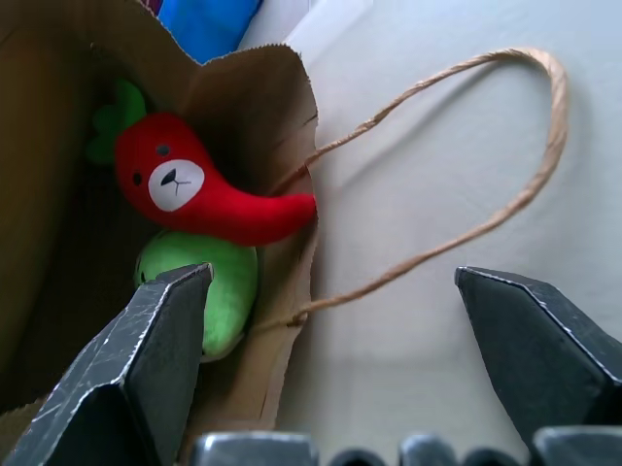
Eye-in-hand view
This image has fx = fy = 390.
Operator: From where this photo was taken, how far away is the red chili toy near column 199, row 190 in m? A rough figure will do. Return JSON.
Robot: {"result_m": 0.16}
Operator: the depth at pixel column 164, row 344 in m? A rough figure will do. Return JSON.
Robot: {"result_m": 0.07}
Operator: depth from camera for pixel column 590, row 321
Use m. A rough figure will do. Return JSON.
Robot: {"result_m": 0.07}
Operator: Which object, pixel column 212, row 344 or pixel column 181, row 80, has more distance to the camera? Return JSON.
Robot: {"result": "pixel column 181, row 80"}
Operator: what's the real distance the red chili toy near column 199, row 190 to pixel column 164, row 344
Use m. A rough figure will do. Return JSON.
Robot: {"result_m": 0.10}
Operator: What's the depth of pixel column 193, row 171 in this frame in m? A rough figure will do. Return JSON.
Robot: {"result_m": 0.17}
Operator: Could you estimate how far pixel column 239, row 247 is from the camera in m? A rough figure will do. Return JSON.
Robot: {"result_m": 0.17}
Operator: Please tell me the depth of pixel column 486, row 81 as seen from the camera. Use m. A rough figure will do. Return JSON.
Robot: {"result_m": 0.13}
